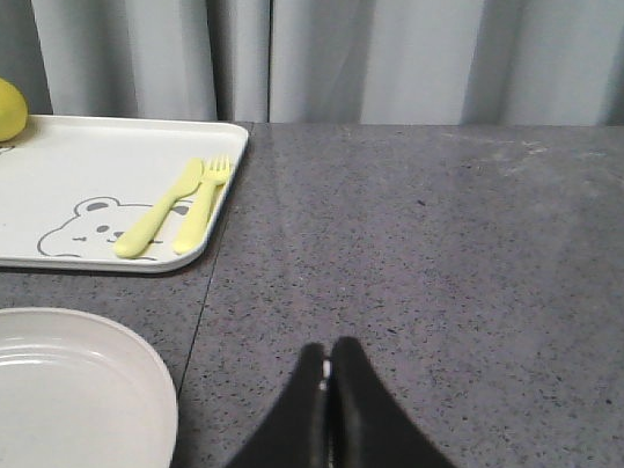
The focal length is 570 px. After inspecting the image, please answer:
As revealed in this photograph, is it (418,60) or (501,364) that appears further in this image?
(418,60)

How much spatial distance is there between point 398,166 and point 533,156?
150 mm

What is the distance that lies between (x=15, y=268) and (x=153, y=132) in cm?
25.1

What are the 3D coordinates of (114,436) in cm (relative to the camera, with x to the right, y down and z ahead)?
(-10.0, 10.2, 29.5)

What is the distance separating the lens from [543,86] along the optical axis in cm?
67.7

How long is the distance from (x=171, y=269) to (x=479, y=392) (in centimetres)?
22.7

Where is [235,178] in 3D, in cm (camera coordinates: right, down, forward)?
(-7.3, -5.3, 54.9)

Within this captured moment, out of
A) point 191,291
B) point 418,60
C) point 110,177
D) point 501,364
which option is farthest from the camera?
point 418,60

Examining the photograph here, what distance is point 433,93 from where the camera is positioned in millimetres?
669

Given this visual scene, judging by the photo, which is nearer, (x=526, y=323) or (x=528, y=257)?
(x=526, y=323)

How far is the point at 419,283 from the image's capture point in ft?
1.349

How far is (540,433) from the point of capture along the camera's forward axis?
0.301m

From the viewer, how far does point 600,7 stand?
620 millimetres

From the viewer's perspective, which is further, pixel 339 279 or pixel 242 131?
pixel 242 131

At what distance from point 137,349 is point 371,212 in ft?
0.816

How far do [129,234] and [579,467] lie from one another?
33.7 centimetres

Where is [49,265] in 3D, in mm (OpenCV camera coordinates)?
(-185, 22, 411)

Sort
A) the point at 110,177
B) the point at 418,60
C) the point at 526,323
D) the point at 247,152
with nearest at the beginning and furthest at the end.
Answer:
the point at 526,323
the point at 110,177
the point at 247,152
the point at 418,60

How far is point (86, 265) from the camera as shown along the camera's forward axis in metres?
0.407

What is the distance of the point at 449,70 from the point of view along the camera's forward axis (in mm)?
652

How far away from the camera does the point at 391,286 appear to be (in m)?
0.408

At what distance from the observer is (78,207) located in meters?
0.490

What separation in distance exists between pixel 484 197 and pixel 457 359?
22.1cm
